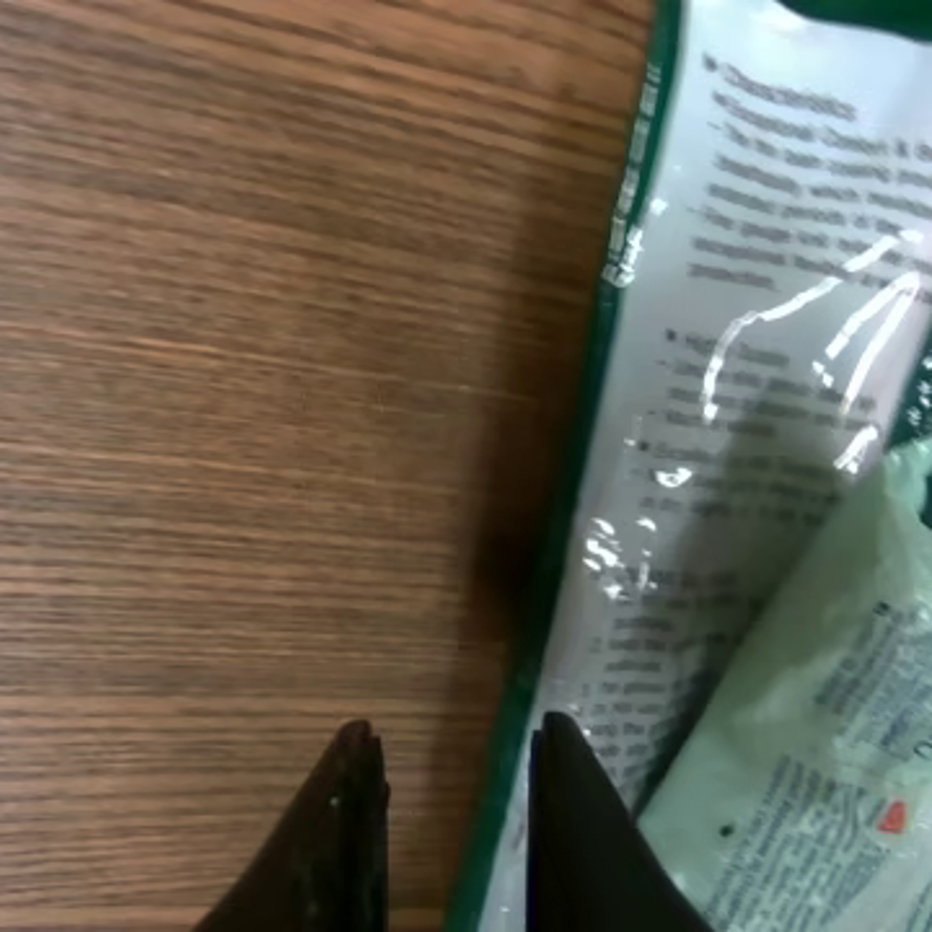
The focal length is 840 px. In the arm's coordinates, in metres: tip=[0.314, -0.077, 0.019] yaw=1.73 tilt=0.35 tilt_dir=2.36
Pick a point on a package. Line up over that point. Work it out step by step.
Package: at (863, 811)
Spot straight below the gripper: (390, 637)
Gap right in the image ≈ 0.064 m
Gap up in the image ≈ -0.023 m
Image right, in the arm's axes = (cos(yaw), sin(yaw)) = (cos(1.73), sin(1.73)) = (-0.159, 0.987)
Image up, in the arm's axes = (-sin(yaw), cos(yaw)) = (-0.987, -0.159)
Move = gap right × image right + gap up × image up = 0.064 × (-0.159, 0.987) + (-0.023) × (-0.987, -0.159) = (0.013, 0.067) m
Goal = tip + move = (0.314, -0.077) + (0.013, 0.067) = (0.327, -0.010) m
Distance to move = √(0.013² + 0.067²) = 0.068 m
Lined up before moving (within 0.02 m)? 0.068 ≥ 0.02, so no
